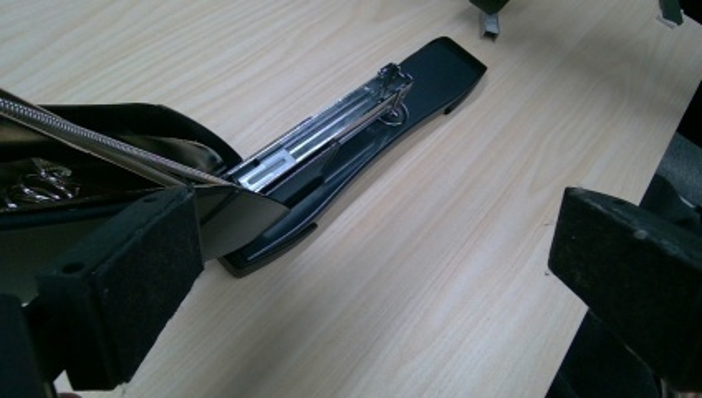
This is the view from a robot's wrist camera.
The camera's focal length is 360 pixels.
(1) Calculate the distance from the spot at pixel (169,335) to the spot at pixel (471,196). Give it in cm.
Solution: 18.9 centimetres
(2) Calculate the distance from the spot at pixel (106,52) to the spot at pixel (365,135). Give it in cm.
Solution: 17.9 centimetres
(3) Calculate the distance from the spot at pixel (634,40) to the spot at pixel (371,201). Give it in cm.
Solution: 33.8 centimetres
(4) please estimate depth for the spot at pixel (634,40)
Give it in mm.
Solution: 352 millimetres
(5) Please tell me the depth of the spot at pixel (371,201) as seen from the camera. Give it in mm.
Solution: 220 millimetres
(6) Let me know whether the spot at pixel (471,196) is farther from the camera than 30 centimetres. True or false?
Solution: false
